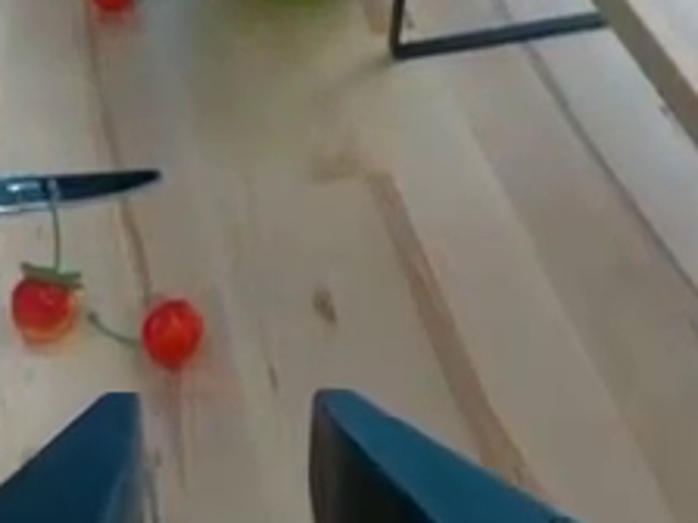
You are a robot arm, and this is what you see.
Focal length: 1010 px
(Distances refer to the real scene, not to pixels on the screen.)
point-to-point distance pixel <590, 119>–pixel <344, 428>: 0.418 m.
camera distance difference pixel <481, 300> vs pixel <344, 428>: 0.322 m.
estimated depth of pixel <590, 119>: 0.497 m.
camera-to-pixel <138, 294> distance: 0.414 m.
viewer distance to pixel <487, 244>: 0.444 m.
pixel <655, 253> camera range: 0.446 m.
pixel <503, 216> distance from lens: 0.454 m.
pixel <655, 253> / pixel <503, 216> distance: 0.062 m.
